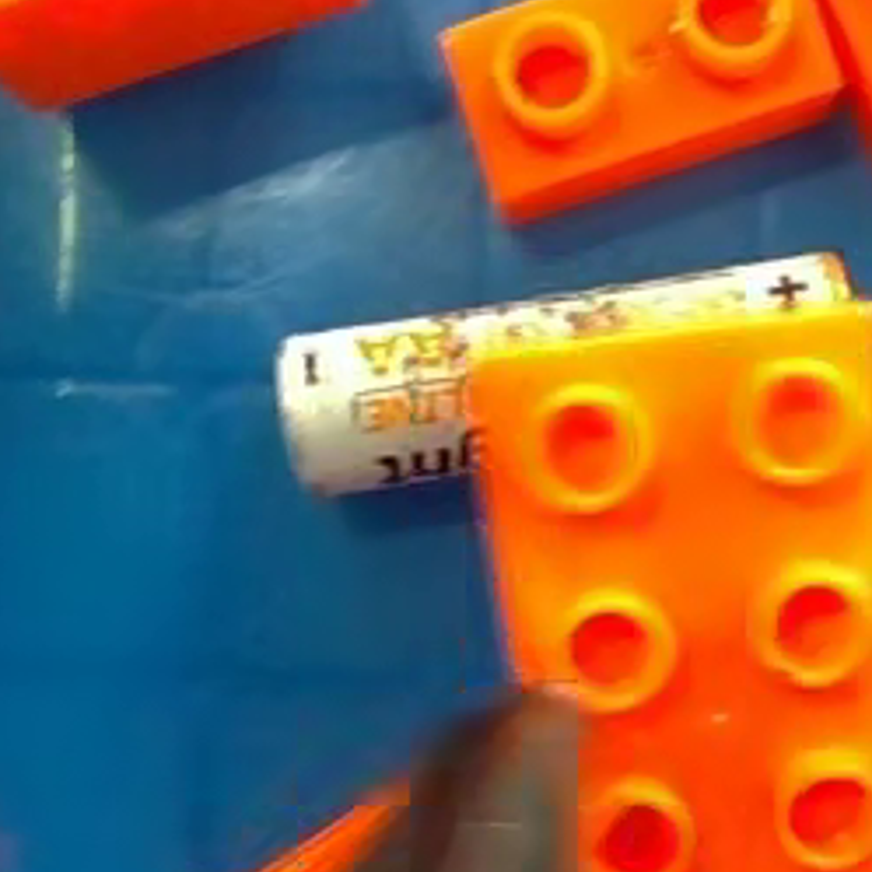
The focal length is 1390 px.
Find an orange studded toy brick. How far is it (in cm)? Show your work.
Position in the image: (653, 68)
Edges: (469, 130), (817, 13)
Size in pixels = sqrt((817 - 469)^2 + (130 - 13)^2) = 367 px
True size ≈ 3.2 cm
Depth = focal length * true size / size in pixels = 1390 * 3.2 / 367 = 12.1 cm
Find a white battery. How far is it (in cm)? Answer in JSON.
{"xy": [372, 400], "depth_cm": 11.4}
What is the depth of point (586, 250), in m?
0.130
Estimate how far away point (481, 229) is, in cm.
12.9
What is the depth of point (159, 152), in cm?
12.8
